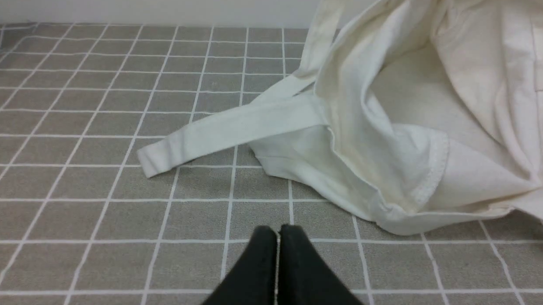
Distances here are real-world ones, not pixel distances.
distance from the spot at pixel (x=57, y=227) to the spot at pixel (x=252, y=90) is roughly 9.0 in
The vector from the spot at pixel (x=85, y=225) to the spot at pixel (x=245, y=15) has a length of 13.9 in.
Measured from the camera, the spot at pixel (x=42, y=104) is 15.3 in away.
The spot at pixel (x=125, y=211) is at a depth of 11.5 in.
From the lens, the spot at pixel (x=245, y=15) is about 20.8 in away.
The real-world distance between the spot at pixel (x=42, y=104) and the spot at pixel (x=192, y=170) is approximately 7.1 in.
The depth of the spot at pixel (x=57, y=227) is 11.0 in.
